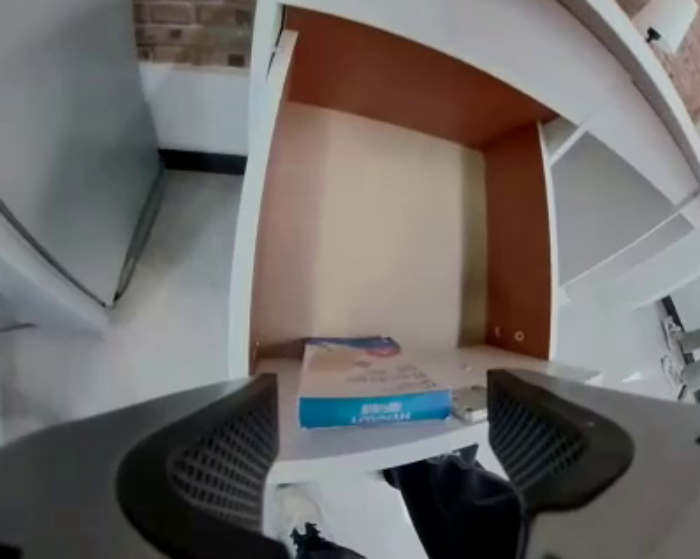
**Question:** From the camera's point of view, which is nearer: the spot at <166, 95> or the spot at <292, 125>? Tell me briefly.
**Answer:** Should be the spot at <292, 125>.

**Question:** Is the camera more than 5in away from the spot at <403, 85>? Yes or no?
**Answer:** yes

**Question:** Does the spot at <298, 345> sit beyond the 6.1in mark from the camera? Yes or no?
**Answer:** yes

